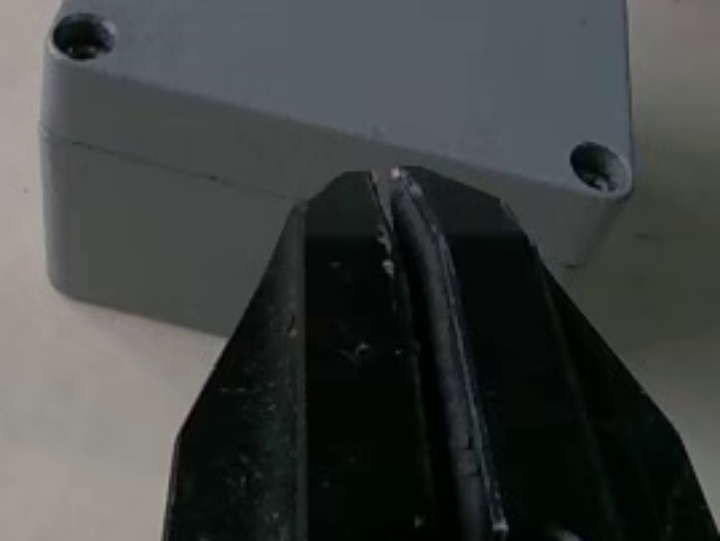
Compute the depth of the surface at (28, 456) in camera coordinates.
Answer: ~149 mm
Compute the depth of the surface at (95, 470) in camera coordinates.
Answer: ~150 mm
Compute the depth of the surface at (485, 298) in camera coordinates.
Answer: ~74 mm
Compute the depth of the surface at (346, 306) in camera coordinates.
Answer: ~73 mm
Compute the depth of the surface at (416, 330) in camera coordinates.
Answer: ~74 mm
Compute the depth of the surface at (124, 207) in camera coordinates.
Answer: ~140 mm
